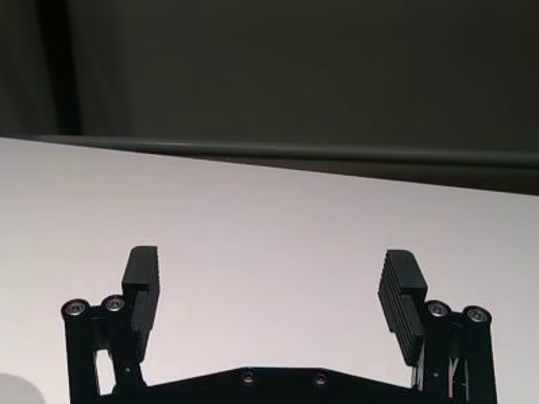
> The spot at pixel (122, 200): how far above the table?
0.0 cm
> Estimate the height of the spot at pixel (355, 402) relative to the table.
12.5 cm
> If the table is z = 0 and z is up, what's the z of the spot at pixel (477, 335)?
11.6 cm
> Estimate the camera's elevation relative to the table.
21.8 cm
